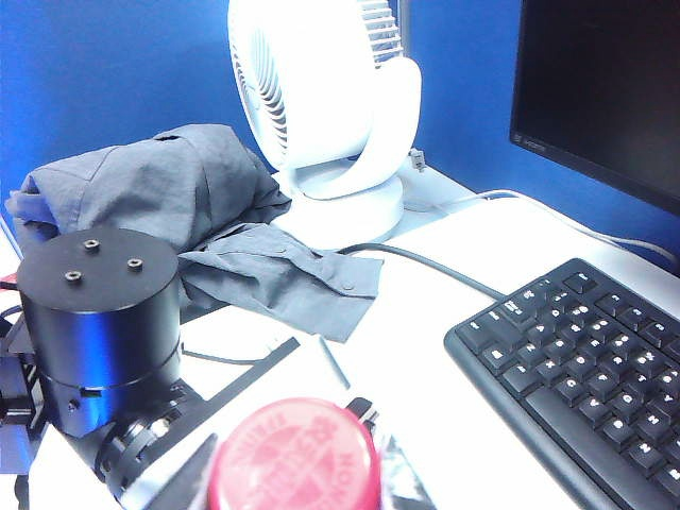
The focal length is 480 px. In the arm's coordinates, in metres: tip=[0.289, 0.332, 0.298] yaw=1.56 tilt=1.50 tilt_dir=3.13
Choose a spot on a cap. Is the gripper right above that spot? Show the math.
Cap: pixel (293, 455)
Spot straight below the gripper: (301, 441)
Gap right in the picture: about 0.000 m
Gap up in the picture: about -0.009 m
Picture right, in the arm's axes = (cos(yaw), sin(yaw)) = (cos(1.56), sin(1.56)) = (0.011, 1.000)
Picture up, in the arm's axes = (-sin(yaw), cos(yaw)) = (-1.000, 0.011)
Move = gap right * picture right + gap up * picture up = 0.000 * (0.011, 1.000) + (-0.009) * (-1.000, 0.011) = (0.009, 0.000) m
New position = tip + move = (0.289, 0.332) + (0.009, 0.000) = (0.298, 0.332) m
Length of the move = sqrt(0.009^2 + 0.000^2) = 0.009 m
Lined up (within 0.02 m)? 0.009 < 0.02, so yes
